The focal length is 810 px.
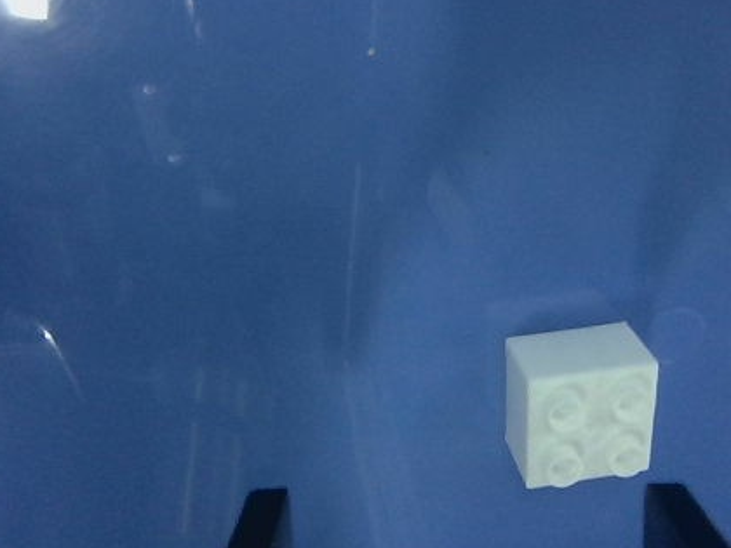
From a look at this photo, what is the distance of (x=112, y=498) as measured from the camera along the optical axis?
0.682 feet

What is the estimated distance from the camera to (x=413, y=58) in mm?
168

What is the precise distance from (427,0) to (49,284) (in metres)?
0.102

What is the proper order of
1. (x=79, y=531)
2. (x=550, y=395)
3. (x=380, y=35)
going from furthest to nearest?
(x=79, y=531) > (x=550, y=395) > (x=380, y=35)

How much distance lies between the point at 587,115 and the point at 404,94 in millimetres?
42

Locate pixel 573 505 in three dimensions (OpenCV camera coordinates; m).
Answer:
(0.059, 0.066, 0.230)

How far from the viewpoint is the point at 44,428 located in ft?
0.643

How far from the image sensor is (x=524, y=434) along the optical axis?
193mm

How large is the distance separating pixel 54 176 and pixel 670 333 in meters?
0.153

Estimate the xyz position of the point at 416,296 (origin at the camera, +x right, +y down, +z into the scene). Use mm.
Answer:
(12, 5, 194)

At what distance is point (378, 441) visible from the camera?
21.1 centimetres

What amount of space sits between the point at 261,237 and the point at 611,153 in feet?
0.271

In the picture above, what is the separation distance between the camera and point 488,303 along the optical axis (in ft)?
0.647

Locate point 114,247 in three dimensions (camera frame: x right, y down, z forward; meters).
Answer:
(-0.055, -0.006, 0.178)

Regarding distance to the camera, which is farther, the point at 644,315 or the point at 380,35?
the point at 644,315

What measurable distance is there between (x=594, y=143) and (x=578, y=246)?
0.085 ft

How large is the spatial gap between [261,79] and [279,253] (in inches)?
1.57

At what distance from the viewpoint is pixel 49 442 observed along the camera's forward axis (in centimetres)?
19.8

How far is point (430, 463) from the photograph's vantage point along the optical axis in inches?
8.55

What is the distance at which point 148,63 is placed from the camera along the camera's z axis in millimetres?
162

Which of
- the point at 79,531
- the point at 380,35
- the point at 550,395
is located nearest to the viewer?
the point at 380,35

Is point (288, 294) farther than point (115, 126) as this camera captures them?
Yes

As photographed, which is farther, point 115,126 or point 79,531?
point 79,531
